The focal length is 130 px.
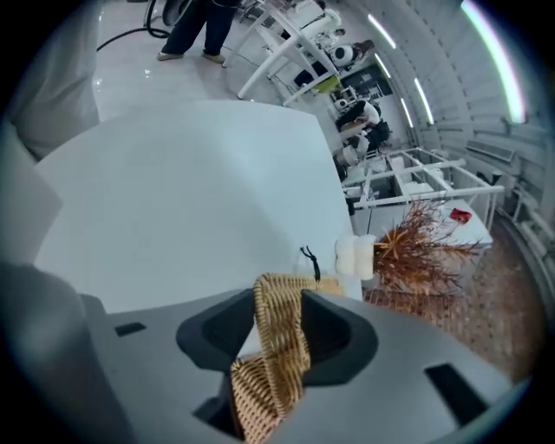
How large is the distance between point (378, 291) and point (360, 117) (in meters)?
4.052

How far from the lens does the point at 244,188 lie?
0.132 m

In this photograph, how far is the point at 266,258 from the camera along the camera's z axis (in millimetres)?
144

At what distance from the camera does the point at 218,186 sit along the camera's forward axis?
11.2 centimetres

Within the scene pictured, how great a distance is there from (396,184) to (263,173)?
2.204 metres

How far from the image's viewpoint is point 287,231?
17.1 centimetres

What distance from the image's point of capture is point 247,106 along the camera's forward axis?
13.7 cm

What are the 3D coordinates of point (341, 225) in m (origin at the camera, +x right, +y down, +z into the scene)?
(0.154, 0.004, 0.303)

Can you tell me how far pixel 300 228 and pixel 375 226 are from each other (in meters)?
0.977

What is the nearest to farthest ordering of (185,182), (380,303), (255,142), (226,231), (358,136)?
(185,182) → (226,231) → (255,142) → (380,303) → (358,136)

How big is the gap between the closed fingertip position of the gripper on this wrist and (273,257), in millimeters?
47

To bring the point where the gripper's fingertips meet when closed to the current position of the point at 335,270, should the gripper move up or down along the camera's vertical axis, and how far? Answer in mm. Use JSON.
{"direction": "down", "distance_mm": 52}

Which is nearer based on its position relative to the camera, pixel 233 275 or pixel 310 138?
pixel 233 275

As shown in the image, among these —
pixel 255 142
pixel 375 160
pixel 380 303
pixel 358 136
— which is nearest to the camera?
pixel 255 142

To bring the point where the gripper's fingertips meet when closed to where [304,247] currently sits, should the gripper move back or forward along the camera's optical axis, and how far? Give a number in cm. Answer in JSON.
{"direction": "forward", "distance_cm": 8.8}

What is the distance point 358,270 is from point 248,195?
24.9 centimetres

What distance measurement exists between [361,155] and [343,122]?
115.7 cm

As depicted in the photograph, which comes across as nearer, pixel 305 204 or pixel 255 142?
pixel 255 142

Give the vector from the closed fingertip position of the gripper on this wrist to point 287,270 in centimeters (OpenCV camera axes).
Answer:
(1.9, 1.0, 6.0)

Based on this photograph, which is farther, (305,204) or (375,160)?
(375,160)

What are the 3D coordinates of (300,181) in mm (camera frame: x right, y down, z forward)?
(35, -66, 200)

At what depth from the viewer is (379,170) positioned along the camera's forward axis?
2.038 m

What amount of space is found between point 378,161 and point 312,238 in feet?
9.907

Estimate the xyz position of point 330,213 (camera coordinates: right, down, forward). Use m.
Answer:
(0.111, -0.020, 0.266)

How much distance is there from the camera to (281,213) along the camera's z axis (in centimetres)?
16.5

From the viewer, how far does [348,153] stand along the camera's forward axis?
1.980 meters

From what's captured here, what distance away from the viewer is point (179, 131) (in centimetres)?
8.6
